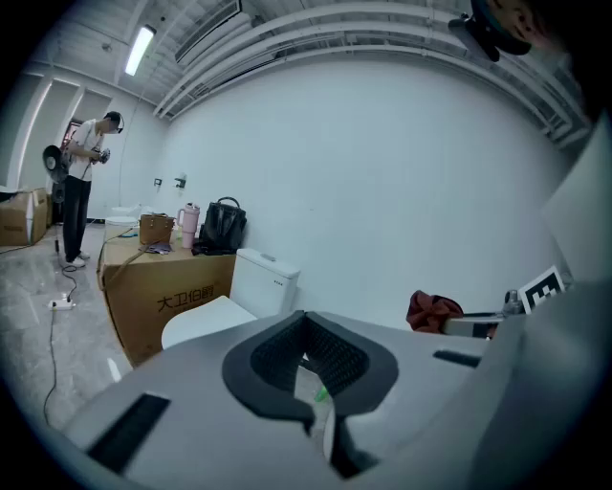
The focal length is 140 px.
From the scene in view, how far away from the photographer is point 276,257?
91.2 centimetres

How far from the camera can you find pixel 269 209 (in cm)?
93.8

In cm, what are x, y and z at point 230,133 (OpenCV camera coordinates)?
(-72.8, -107.3, 113.0)

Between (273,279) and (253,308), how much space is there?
223 millimetres

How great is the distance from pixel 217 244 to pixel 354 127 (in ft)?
3.669

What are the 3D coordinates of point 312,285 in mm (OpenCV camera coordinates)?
(43, 256, 829)

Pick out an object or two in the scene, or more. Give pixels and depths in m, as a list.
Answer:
- plain white wall [382,173]: 0.701 m

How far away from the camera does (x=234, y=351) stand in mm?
55

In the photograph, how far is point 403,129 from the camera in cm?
64.7

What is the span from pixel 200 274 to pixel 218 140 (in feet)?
4.573

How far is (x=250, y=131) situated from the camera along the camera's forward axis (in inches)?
40.88

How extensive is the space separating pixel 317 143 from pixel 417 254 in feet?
2.911

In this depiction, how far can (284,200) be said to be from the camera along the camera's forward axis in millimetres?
900

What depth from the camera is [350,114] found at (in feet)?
2.480

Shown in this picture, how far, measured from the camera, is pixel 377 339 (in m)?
0.066

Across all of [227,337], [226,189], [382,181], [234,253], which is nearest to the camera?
[227,337]

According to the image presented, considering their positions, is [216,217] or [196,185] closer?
[216,217]

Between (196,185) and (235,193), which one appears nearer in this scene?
(235,193)
